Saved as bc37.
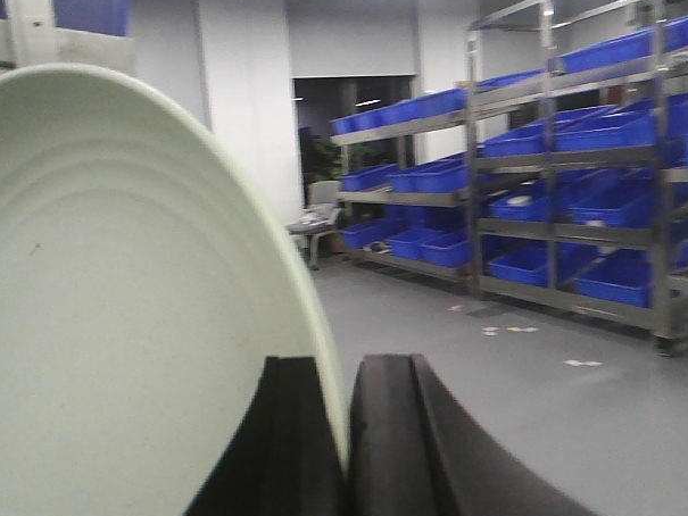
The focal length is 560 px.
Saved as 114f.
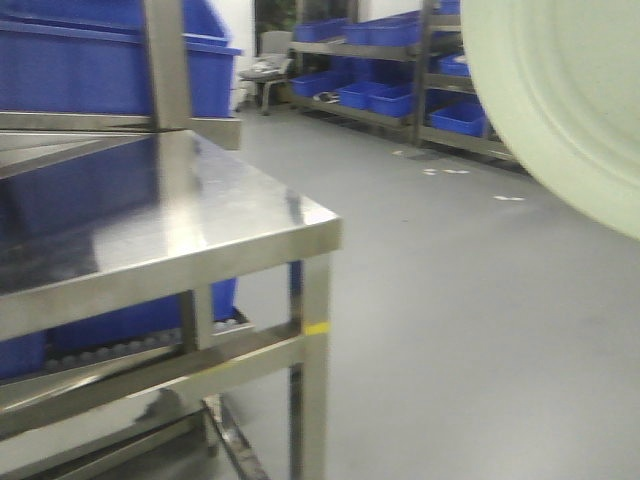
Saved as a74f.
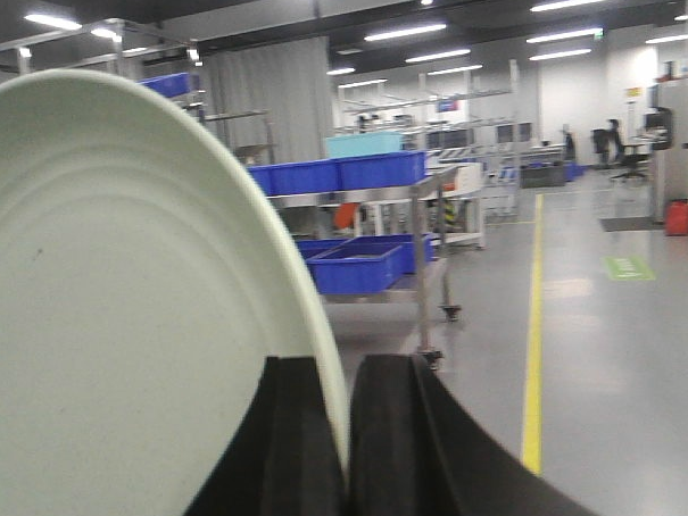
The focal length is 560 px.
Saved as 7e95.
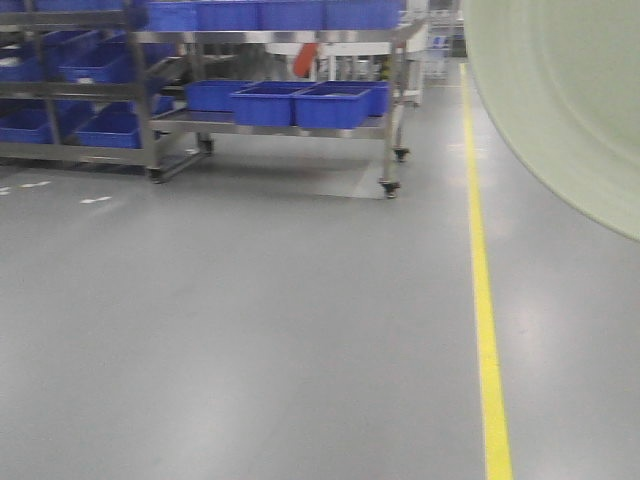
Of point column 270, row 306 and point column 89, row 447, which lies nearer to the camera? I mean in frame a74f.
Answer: point column 270, row 306
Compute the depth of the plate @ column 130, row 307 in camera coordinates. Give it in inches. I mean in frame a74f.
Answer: 6.4
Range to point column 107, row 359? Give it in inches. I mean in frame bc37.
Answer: 6.4
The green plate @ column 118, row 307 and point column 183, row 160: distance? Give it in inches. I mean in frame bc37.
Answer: 1.9
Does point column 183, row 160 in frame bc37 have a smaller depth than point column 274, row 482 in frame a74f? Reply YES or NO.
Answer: NO.
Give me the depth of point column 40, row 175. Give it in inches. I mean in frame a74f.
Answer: 6.9
